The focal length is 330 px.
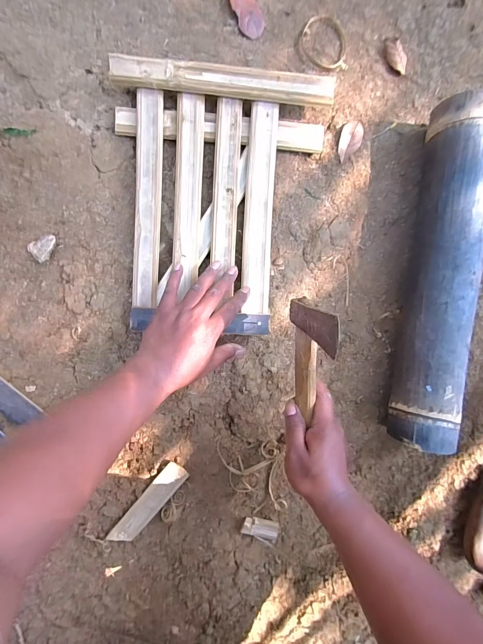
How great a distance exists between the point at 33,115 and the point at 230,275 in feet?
1.126

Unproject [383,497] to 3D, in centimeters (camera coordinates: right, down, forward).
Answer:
(23.3, 28.8, 53.7)

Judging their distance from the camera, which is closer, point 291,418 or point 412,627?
point 412,627

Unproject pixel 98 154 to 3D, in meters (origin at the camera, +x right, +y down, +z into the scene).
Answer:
(-0.197, -0.230, 0.452)

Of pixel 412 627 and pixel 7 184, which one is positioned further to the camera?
pixel 7 184

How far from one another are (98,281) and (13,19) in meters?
0.351

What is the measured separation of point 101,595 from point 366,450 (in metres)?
0.468

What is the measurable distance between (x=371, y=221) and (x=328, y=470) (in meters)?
0.364

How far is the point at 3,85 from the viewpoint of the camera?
0.437 metres

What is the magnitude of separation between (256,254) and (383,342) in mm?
245

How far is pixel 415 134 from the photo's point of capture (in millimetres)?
500

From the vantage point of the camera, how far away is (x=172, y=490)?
500 millimetres

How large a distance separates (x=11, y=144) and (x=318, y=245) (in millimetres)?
448

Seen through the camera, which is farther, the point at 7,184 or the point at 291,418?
the point at 7,184

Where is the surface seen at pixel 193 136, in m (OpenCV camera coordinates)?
(-0.064, -0.249, 0.440)

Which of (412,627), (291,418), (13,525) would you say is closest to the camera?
(13,525)

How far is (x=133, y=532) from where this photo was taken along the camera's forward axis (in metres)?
0.501

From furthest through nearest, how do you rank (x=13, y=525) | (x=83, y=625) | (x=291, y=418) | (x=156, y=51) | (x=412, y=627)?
(x=83, y=625)
(x=156, y=51)
(x=291, y=418)
(x=412, y=627)
(x=13, y=525)

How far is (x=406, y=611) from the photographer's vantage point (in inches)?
11.17

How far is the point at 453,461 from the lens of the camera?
543 millimetres

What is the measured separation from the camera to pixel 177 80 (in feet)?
1.375

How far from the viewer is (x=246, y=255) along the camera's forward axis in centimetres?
46.6

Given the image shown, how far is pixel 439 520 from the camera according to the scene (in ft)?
1.776
